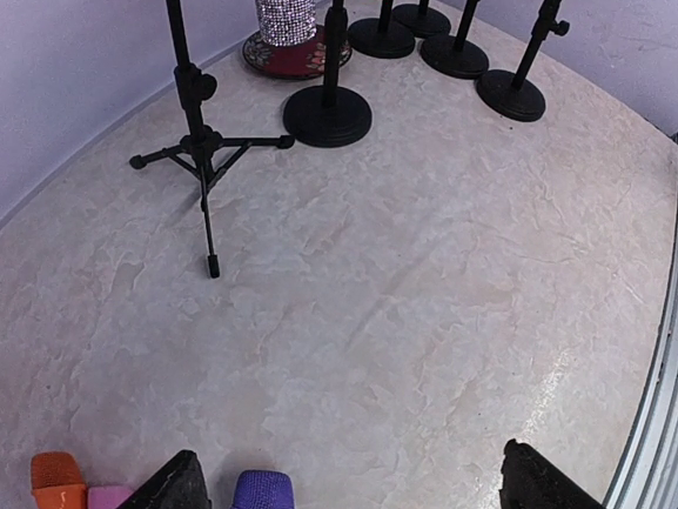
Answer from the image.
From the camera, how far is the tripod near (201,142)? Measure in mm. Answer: Along the camera's viewing axis, the tripod near (201,142) is 365mm out.
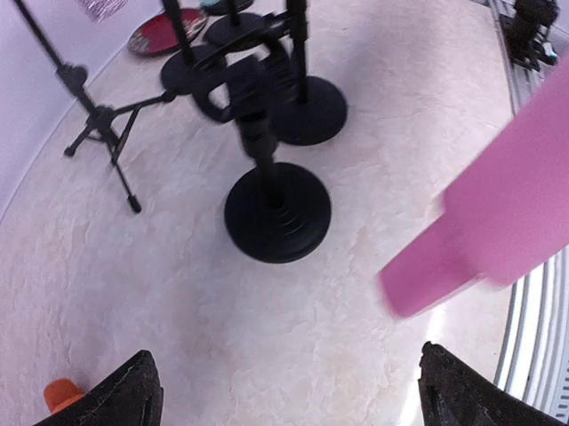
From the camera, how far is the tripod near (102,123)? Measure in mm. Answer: Along the camera's viewing axis, the tripod near (102,123) is 323mm out.
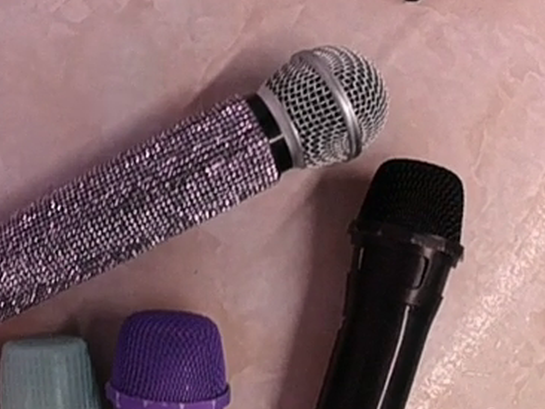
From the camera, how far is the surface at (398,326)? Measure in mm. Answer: Along the camera's viewing axis, the surface at (398,326) is 198mm out.
